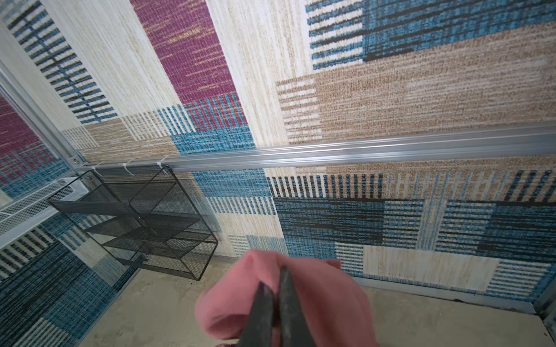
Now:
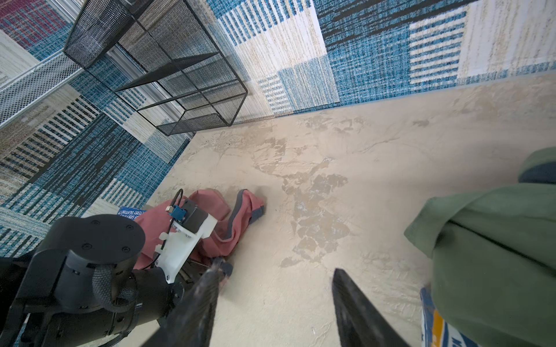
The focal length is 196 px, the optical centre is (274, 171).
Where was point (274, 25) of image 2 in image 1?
[249, 213]
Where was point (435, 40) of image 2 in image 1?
[349, 252]
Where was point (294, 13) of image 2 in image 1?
[264, 213]
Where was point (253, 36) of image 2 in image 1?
[231, 212]
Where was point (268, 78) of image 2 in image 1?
[237, 235]
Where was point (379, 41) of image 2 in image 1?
[317, 243]
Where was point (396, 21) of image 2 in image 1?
[327, 238]
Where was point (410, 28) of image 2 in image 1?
[335, 243]
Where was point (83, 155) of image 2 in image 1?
[13, 295]
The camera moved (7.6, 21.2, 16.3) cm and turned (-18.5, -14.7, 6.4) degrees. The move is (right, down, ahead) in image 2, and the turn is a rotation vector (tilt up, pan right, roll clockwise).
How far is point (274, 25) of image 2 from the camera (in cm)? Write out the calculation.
Match in image 1: (249, 213)
Lens distortion: small, but non-square pixels can throw off triangulation
Depth by eye ~ 40.3 cm
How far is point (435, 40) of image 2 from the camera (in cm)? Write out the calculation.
Match in image 1: (349, 252)
Lens distortion: small, but non-square pixels can throw off triangulation
Depth by eye ~ 32.3 cm
